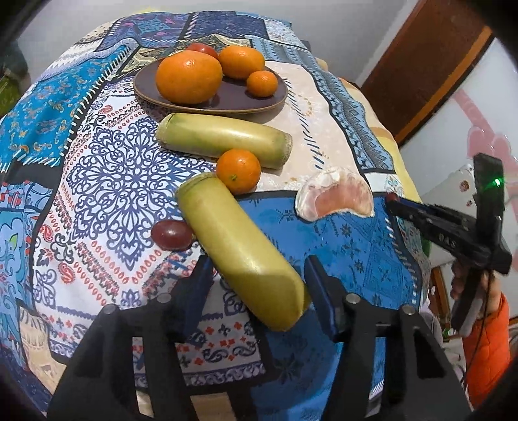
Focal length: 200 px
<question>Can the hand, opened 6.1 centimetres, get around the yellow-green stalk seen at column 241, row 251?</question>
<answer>yes</answer>
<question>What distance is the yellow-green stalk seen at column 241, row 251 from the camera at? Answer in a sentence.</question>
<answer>From where the picture was taken, the yellow-green stalk seen at column 241, row 251 is about 10.8 centimetres away.</answer>
